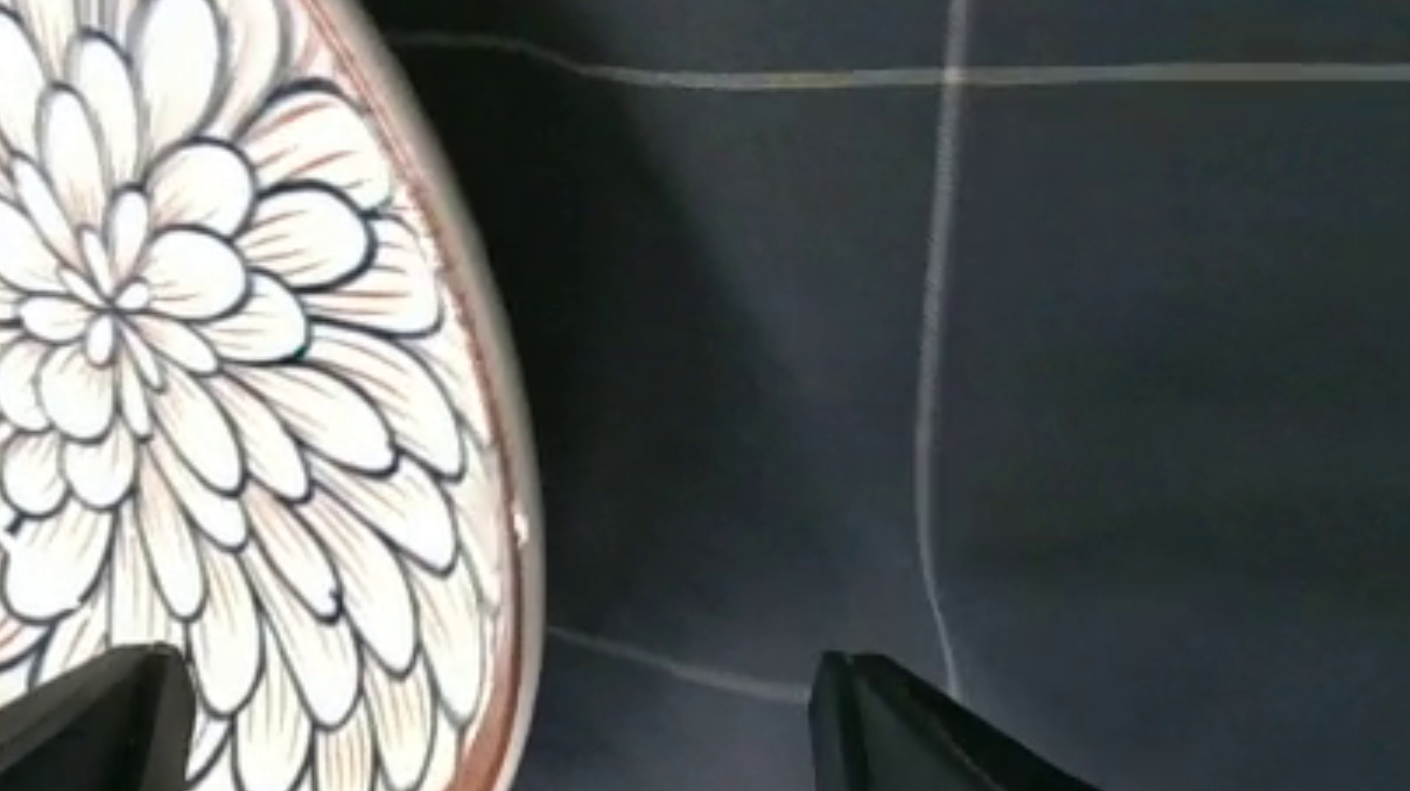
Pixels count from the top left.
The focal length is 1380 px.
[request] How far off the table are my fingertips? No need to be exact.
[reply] I'd estimate 5 cm.
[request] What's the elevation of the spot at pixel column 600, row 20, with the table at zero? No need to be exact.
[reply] Its height is 0 cm.
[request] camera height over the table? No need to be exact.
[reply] It's 14 cm up.
